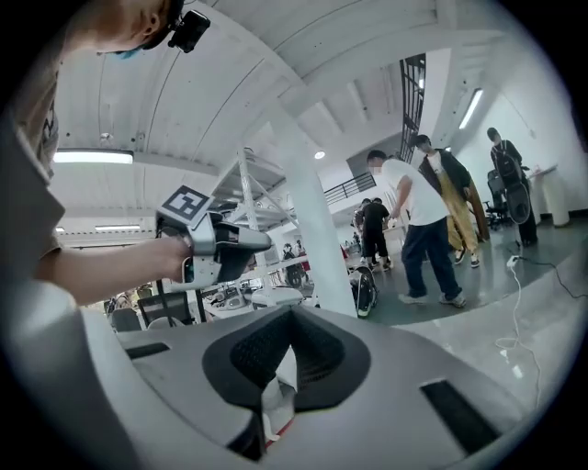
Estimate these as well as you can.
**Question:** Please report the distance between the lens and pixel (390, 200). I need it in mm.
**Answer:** 2423mm

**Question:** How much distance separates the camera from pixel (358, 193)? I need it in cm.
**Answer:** 541.9cm

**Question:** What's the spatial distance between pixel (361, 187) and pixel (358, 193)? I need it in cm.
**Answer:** 30.3cm

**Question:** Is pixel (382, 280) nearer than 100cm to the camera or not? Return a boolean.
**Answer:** false

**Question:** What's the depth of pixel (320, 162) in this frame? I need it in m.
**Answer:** 6.334m

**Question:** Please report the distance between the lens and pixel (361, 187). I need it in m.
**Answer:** 5.431m

